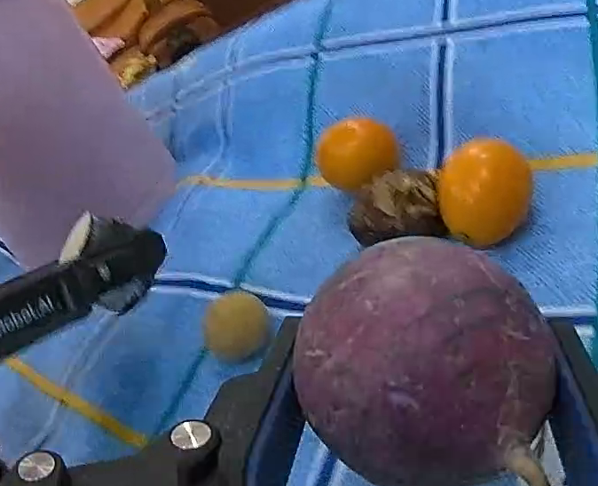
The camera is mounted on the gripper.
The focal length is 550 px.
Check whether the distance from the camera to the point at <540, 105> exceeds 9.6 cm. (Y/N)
Y

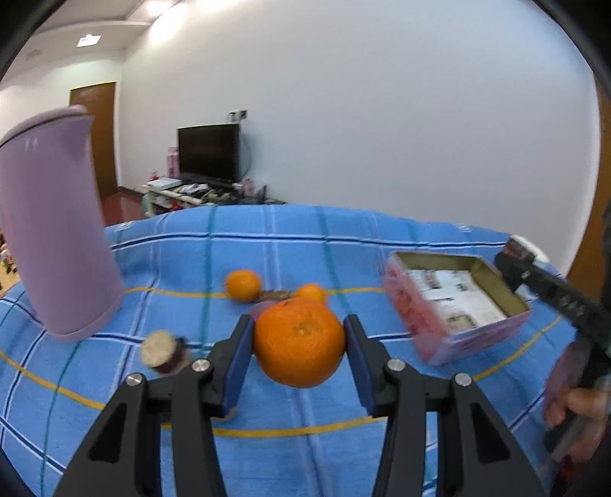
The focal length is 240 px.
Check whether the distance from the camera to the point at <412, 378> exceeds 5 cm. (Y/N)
Y

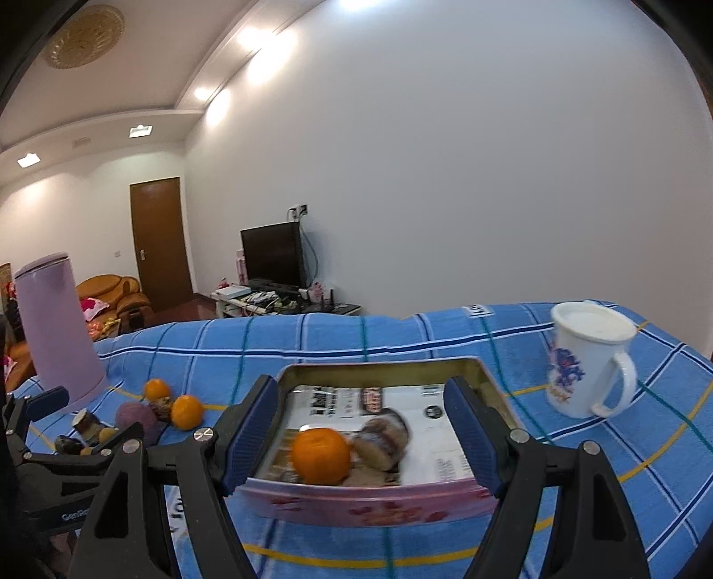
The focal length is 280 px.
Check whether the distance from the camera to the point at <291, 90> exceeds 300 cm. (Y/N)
N

